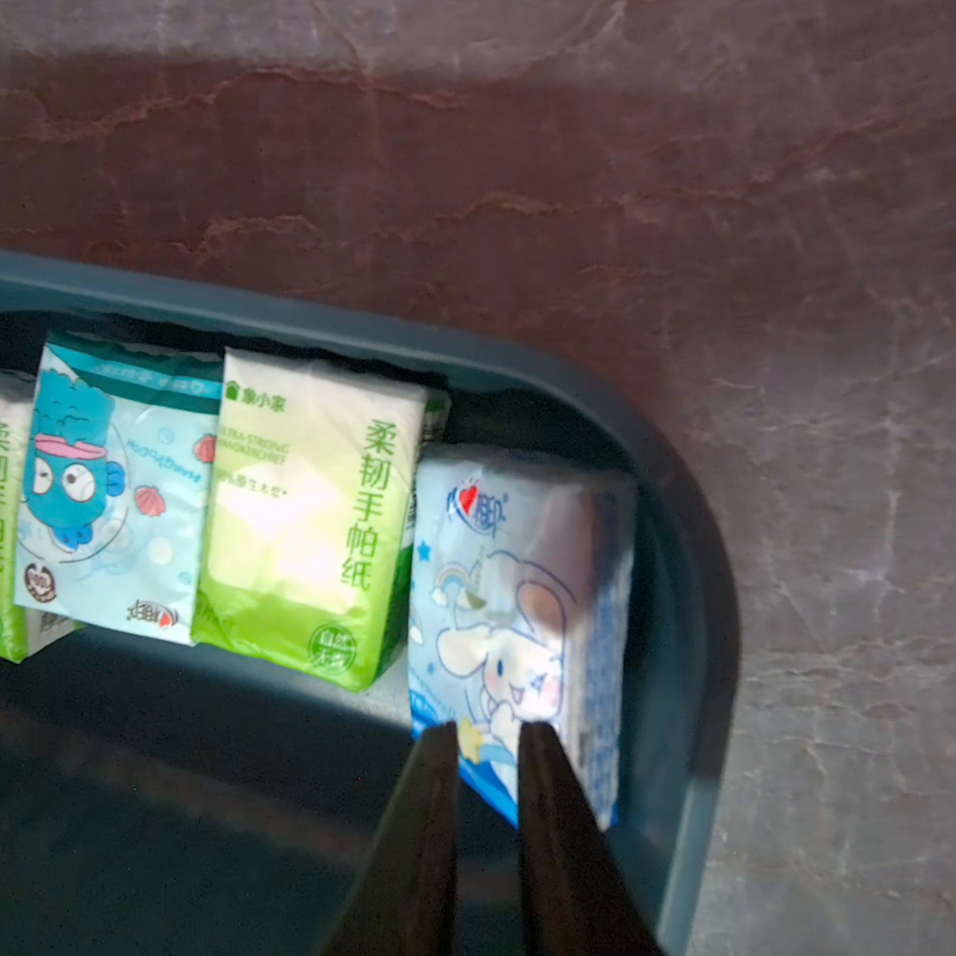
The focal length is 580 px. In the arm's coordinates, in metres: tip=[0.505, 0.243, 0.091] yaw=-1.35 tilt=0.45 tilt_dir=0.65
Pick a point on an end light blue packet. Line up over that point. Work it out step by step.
End light blue packet: pixel (521, 585)
Spot straight below the gripper: (509, 673)
Gap right in the picture ≈ 0.003 m
Gap up in the picture ≈ 0.018 m
Picture right, in the arm's axes = (cos(yaw), sin(yaw)) = (cos(-1.35), sin(-1.35)) = (0.219, -0.976)
Picture up, in the arm's axes = (-sin(yaw), cos(yaw)) = (0.976, 0.219)
Move = gap right × picture right + gap up × picture up = 0.003 × (0.219, -0.976) + 0.018 × (0.976, 0.219) = (0.018, 0.001) m
Goal = tip + move = (0.505, 0.243) + (0.018, 0.001) = (0.523, 0.244) m
Length of the move = √(0.018² + 0.001²) = 0.018 m
Lined up already (within 0.02 m)? 0.018 < 0.02, so yes
